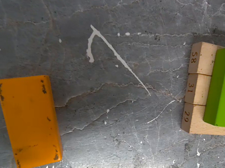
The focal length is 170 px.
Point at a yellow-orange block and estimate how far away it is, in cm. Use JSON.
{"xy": [29, 121], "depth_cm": 11.3}
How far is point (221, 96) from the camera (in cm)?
13.6
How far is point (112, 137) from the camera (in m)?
0.146
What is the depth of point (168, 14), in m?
0.143
